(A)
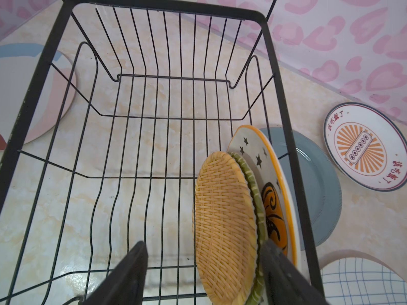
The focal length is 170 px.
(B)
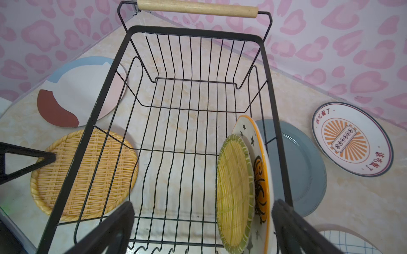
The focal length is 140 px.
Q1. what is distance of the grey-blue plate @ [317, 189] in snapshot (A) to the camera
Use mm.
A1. 343 millimeters

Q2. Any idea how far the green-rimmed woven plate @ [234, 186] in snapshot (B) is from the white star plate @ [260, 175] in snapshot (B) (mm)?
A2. 69 millimeters

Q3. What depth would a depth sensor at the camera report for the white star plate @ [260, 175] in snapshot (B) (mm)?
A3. 151 millimeters

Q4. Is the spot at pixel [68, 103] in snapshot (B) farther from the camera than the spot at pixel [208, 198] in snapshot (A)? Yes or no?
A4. yes

